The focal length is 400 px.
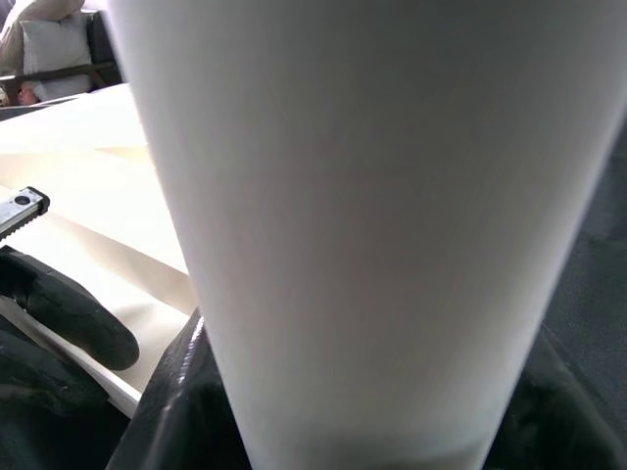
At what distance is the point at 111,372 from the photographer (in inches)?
6.36

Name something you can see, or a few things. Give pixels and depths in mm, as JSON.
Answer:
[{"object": "white leg", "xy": [372, 215], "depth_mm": 49}]

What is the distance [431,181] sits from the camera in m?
0.047

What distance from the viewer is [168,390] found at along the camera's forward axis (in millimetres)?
61

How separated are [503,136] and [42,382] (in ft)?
0.572

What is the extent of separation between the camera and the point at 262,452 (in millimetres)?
62

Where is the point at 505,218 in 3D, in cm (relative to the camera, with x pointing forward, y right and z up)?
(5.1, 2.4, 0.1)

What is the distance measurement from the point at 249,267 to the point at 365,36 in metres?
0.032

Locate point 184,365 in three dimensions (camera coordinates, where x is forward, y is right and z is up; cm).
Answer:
(6.4, -2.1, -2.2)

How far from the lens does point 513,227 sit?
0.052m

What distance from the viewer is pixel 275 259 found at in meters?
0.054

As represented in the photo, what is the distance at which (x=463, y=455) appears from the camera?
0.062 metres

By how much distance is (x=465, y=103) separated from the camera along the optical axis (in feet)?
0.144

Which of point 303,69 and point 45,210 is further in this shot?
point 45,210

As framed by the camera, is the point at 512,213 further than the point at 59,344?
No

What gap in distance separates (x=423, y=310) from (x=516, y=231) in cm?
1.6

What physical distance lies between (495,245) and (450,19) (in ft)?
0.092
